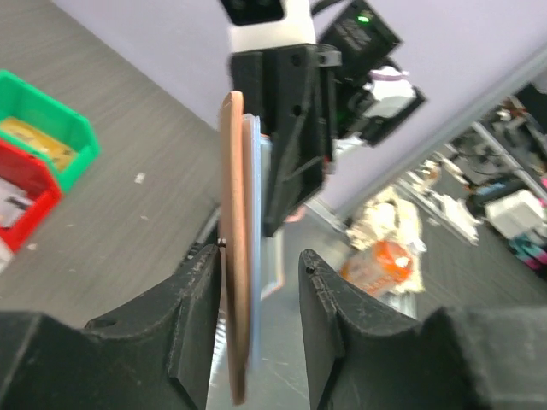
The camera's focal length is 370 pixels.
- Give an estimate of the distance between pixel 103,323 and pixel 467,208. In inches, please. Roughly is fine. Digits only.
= 61
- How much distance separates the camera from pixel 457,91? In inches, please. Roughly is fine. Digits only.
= 30
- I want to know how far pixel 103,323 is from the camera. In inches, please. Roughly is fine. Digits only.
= 3
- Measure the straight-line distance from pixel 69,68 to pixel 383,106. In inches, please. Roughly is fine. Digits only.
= 25
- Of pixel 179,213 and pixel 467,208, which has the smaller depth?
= pixel 179,213
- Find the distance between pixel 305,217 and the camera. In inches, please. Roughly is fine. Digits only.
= 37
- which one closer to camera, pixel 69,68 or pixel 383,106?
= pixel 383,106
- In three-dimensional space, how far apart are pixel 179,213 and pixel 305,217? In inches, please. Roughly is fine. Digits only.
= 14
